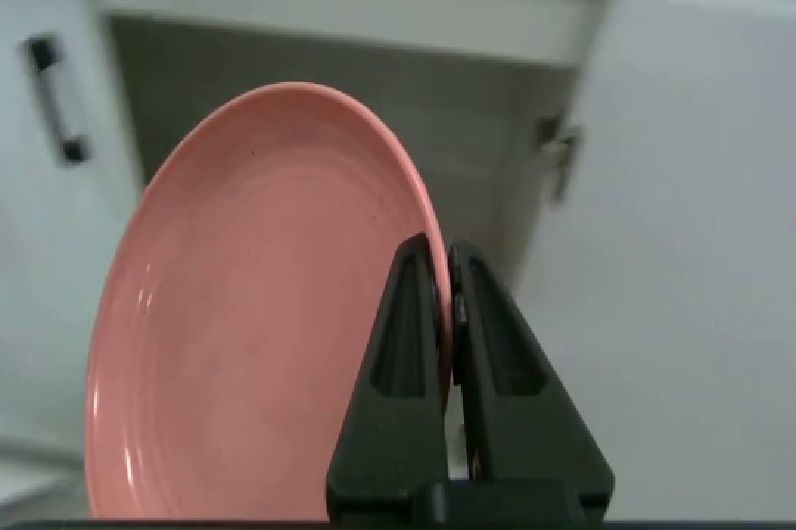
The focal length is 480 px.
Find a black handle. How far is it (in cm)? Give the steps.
Location: (42, 44)
Edge pixels: (38, 35), (74, 164)
Span in pixels = √((74 - 38)² + (164 - 35)²) = 134 px
Physical span ≈ 9.8 cm
Distance = focal length · physical span / span in pixels = 480 · 9.8 / 134 = 35.1 cm
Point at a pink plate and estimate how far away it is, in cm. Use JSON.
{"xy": [283, 206], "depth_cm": 16.2}
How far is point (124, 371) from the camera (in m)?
0.186
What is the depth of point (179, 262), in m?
0.188
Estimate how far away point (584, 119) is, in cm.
29.2
